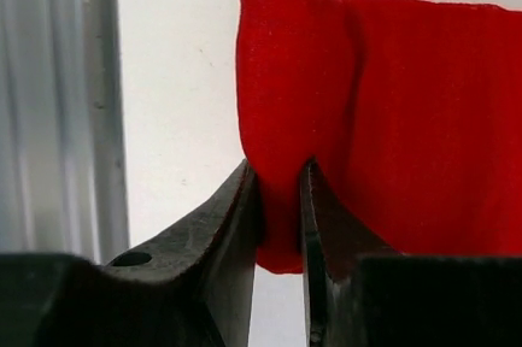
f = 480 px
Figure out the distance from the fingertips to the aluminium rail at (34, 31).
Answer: 12.7 cm
